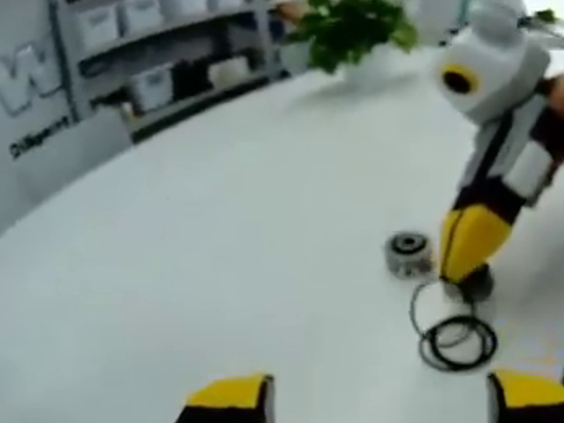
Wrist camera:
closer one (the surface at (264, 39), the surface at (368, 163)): the surface at (368, 163)
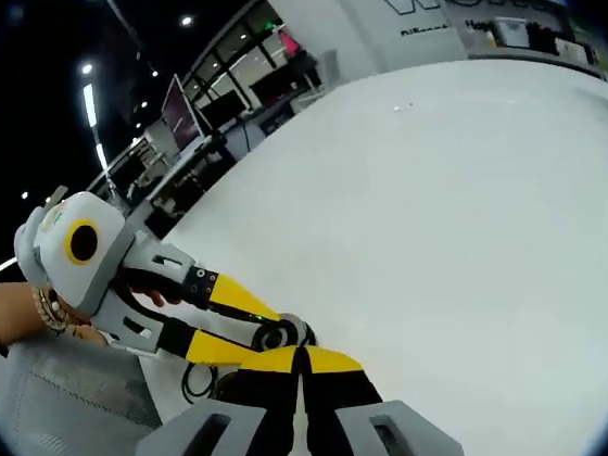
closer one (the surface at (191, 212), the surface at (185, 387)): the surface at (185, 387)
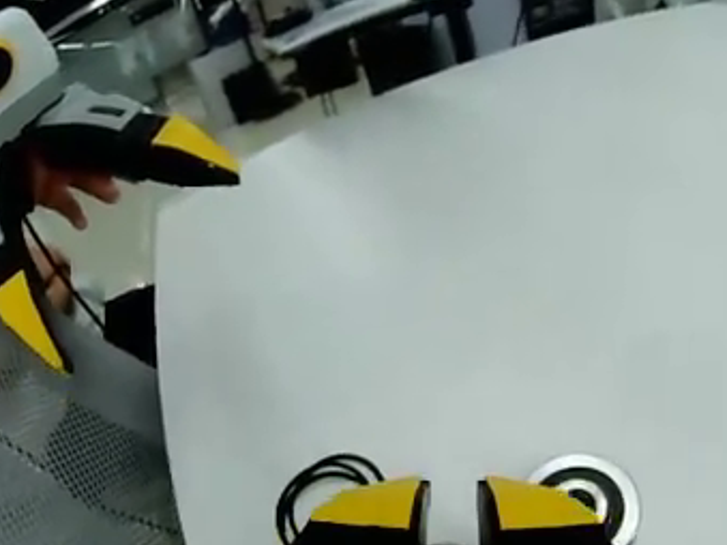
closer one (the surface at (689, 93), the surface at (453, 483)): the surface at (453, 483)
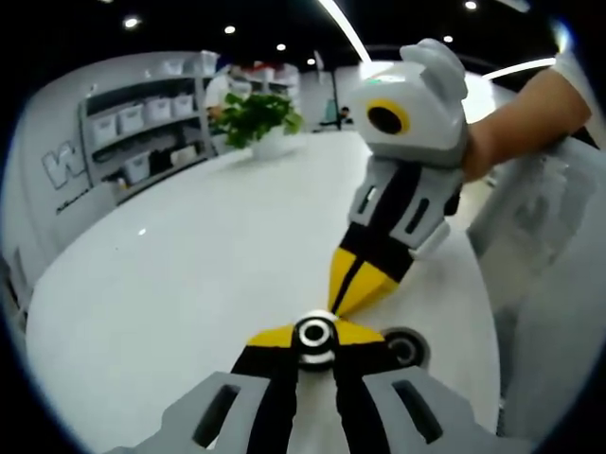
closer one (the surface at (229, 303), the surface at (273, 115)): the surface at (229, 303)
